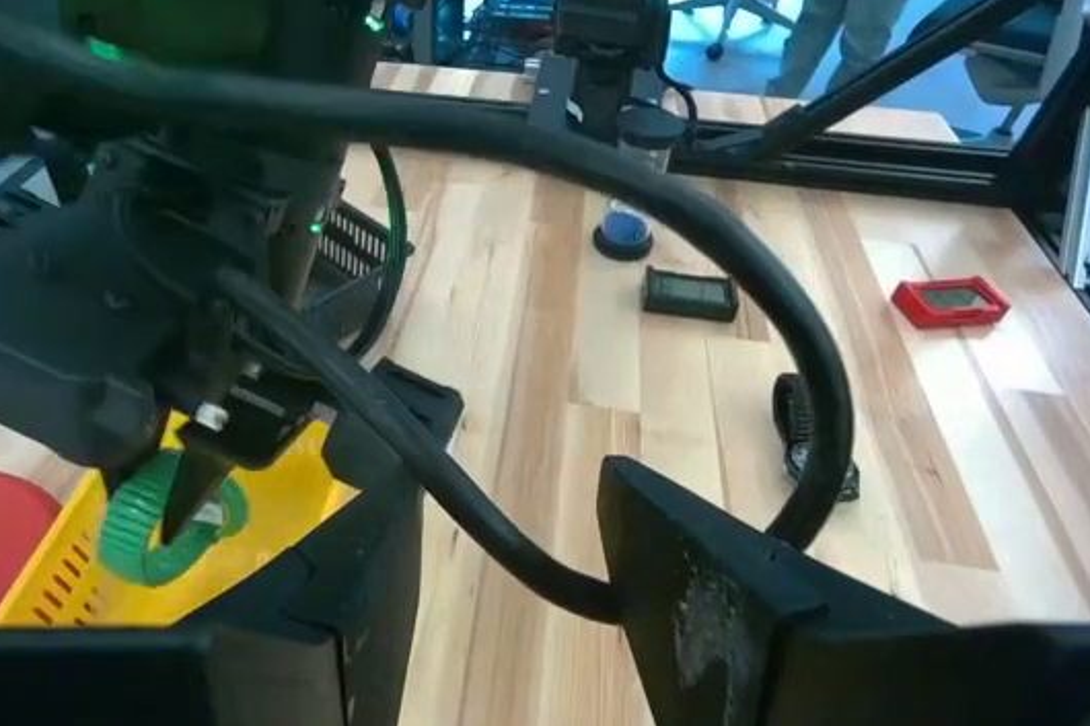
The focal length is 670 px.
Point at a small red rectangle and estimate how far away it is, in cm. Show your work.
Location: (949, 303)
Edges: (898, 307), (1004, 298)
Span in pixels = sqrt((1004 - 898)^2 + (307 - 298)^2) = 106 px
Physical span ≈ 6.9 cm
Depth = focal length * physical span / span in pixels = 670 * 6.9 / 106 = 43.6 cm
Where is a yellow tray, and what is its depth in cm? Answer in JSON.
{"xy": [66, 593], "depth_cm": 27.9}
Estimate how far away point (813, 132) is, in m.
0.555
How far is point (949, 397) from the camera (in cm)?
40.9
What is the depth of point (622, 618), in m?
0.095
